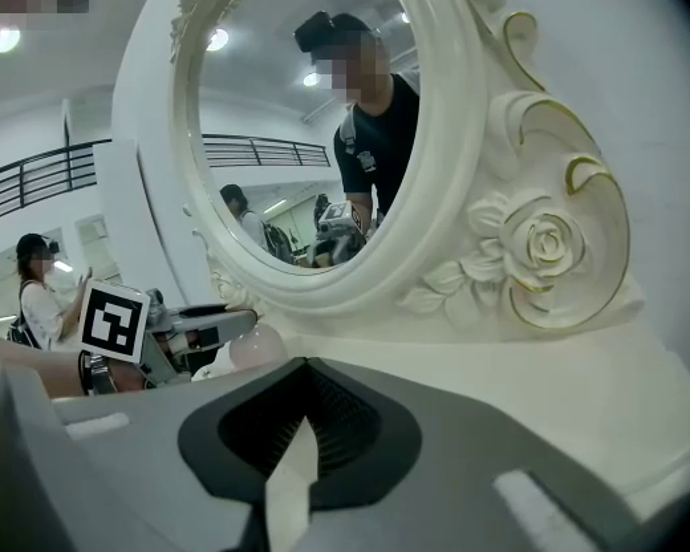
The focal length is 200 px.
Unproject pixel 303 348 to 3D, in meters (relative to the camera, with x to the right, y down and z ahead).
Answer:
(-0.061, 0.110, 0.289)

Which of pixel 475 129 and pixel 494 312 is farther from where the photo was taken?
pixel 494 312

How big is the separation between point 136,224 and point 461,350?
4.208 feet

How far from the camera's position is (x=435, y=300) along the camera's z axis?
7.54 inches

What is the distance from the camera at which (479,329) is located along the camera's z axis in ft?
0.59

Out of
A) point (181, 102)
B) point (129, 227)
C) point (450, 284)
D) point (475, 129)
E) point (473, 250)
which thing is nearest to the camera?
point (475, 129)

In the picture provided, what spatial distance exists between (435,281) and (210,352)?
0.946ft

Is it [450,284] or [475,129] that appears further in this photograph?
[450,284]

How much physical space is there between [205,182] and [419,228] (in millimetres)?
430

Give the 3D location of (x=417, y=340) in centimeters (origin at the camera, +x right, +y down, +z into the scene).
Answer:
(8.1, 7.2, 21.9)

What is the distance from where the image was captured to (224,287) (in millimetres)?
380

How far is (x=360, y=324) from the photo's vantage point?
24.8cm

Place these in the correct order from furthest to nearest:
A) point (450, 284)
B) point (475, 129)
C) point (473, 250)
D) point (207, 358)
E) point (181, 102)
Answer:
point (181, 102), point (207, 358), point (450, 284), point (473, 250), point (475, 129)

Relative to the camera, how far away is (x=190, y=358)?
0.678ft

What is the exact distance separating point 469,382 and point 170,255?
3.834 feet

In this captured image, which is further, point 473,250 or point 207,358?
point 207,358

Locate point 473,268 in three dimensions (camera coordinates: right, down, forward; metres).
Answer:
(0.110, -0.005, 0.162)

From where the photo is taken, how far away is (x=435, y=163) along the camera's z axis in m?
0.14

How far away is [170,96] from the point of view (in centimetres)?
24.1

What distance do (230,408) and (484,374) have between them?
7.64 inches

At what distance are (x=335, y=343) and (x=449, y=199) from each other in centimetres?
22.1

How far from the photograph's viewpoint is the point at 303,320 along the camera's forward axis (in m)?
0.30

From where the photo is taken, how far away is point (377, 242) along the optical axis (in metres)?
0.19
